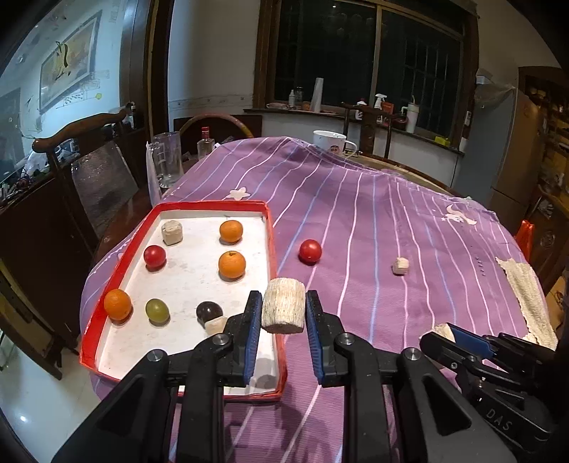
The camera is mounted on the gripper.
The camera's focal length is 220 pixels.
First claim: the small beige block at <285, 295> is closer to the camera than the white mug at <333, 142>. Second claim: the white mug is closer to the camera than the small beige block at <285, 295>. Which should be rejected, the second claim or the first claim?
The second claim
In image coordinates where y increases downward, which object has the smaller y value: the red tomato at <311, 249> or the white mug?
The white mug
